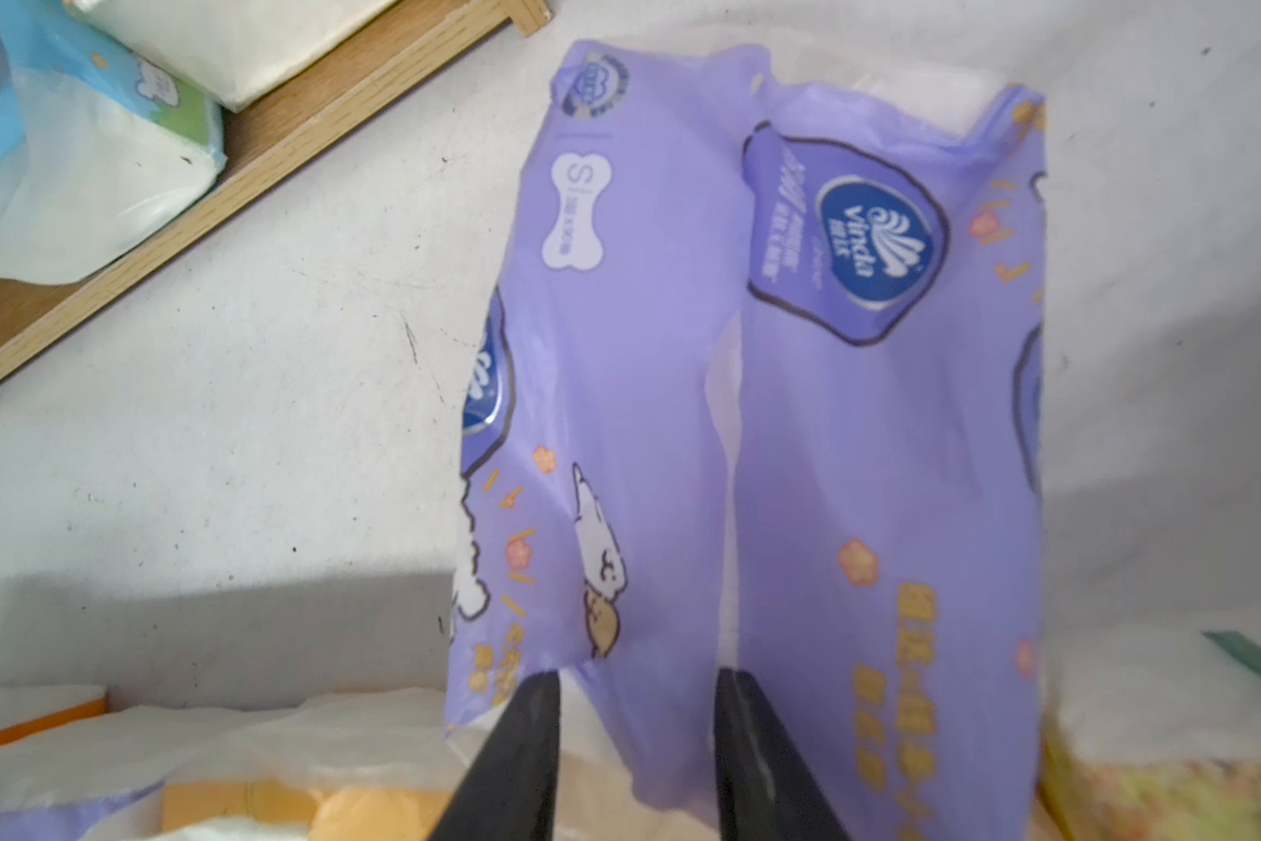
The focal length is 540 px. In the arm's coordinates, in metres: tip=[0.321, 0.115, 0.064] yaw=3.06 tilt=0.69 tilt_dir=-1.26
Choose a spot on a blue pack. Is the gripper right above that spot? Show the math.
Blue pack: at (11, 119)
Where the gripper would land: (646, 703)
Gap right in the image ≈ -0.173 m
Gap up in the image ≈ 0.124 m
Image right, in the arm's axes = (cos(yaw), sin(yaw)) = (cos(3.06), sin(3.06)) = (-0.997, 0.082)
Image up, in the arm's axes = (-sin(yaw), cos(yaw)) = (-0.082, -0.997)
Move = gap right * image right + gap up * image up = -0.173 * (-0.997, 0.082) + 0.124 * (-0.082, -0.997) = (0.162, -0.138) m
New position = tip + move = (0.321, 0.115) + (0.162, -0.138) = (0.483, -0.023) m
Length of the move = sqrt(0.162^2 + (-0.138)^2) = 0.213 m
Lined up (within 0.02 m)? 0.213 >= 0.02, so no
